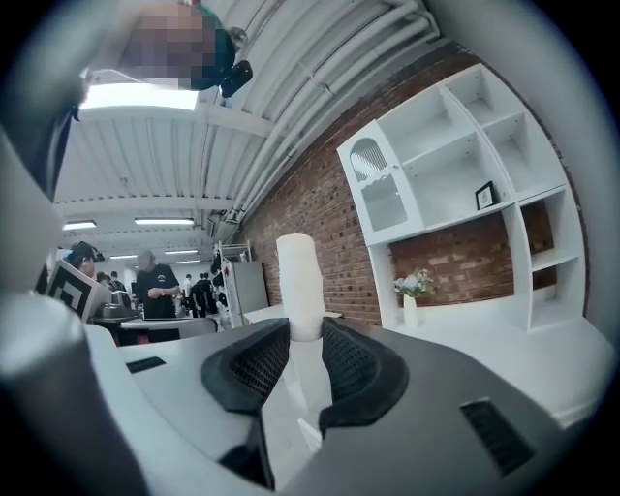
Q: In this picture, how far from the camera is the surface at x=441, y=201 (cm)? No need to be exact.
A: 61 centimeters, roughly.
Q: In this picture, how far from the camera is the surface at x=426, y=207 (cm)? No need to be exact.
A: 67 centimeters, roughly.
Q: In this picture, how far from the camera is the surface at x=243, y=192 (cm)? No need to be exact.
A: 203 centimeters, roughly.
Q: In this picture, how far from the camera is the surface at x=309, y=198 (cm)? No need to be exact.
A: 153 centimeters, roughly.
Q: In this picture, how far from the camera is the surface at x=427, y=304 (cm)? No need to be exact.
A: 72 centimeters, roughly.
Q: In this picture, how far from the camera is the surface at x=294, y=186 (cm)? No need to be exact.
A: 173 centimeters, roughly.
